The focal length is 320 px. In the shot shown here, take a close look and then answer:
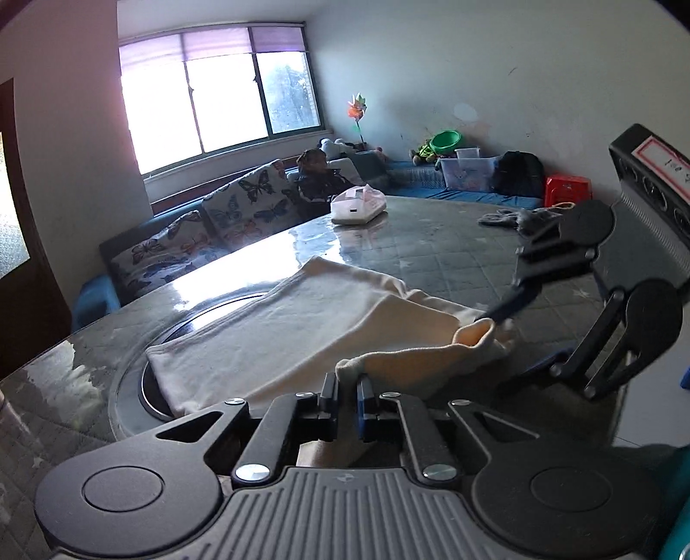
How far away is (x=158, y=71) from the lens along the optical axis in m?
1.832

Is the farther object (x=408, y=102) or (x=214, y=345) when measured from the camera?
(x=408, y=102)

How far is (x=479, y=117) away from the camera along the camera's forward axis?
1.907m

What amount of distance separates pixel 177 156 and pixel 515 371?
2.896 meters

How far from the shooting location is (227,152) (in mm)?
2452

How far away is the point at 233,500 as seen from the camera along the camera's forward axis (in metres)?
0.049

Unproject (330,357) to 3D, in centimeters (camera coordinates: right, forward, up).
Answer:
(-1.3, 25.5, -4.4)

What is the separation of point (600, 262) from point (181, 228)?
190.0cm

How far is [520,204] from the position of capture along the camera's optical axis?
1.620 m

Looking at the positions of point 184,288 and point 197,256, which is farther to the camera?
point 197,256

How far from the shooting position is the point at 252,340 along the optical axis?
0.338 meters

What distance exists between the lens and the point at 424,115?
7.308 feet

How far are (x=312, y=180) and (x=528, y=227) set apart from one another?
1.761 metres

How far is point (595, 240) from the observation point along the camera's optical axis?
171 millimetres

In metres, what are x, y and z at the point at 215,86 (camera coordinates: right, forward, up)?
(-1.200, 2.259, 1.976)

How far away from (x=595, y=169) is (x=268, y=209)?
2.151 m

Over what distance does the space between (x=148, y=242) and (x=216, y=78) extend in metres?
1.863

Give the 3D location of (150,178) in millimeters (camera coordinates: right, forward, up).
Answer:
(-1565, 2067, 995)

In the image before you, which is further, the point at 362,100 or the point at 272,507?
the point at 362,100

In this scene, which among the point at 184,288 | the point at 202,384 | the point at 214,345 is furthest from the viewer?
the point at 184,288

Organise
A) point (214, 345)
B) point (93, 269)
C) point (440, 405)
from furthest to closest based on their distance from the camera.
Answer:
1. point (93, 269)
2. point (214, 345)
3. point (440, 405)

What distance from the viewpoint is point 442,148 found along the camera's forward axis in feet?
6.754

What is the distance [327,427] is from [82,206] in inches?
82.67
